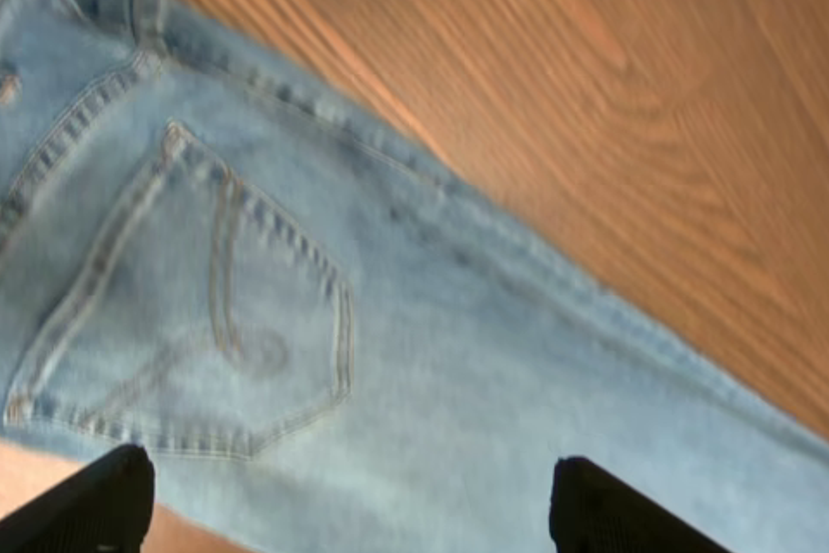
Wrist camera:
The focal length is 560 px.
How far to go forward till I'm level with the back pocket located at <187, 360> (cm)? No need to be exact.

17

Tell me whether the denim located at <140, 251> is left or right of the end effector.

left

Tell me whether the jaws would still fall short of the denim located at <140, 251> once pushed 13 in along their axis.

No.

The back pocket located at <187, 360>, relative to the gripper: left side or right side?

left

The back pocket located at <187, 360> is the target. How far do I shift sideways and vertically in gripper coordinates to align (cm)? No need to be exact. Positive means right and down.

(-9, 9)

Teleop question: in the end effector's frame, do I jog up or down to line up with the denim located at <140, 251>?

down

